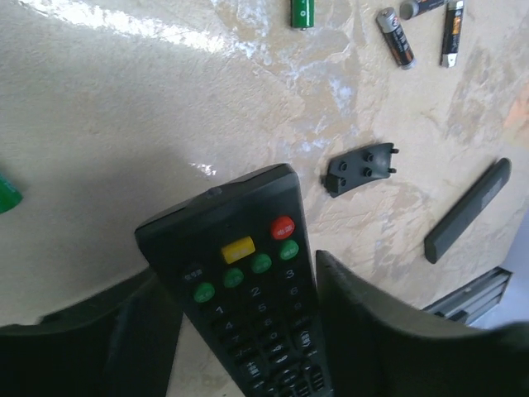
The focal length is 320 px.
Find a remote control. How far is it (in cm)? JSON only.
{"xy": [228, 251], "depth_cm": 10.2}
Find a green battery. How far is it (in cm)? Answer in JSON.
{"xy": [302, 18], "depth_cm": 14.8}
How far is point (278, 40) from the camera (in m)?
0.153
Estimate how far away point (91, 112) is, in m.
0.118
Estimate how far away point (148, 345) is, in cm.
8.9
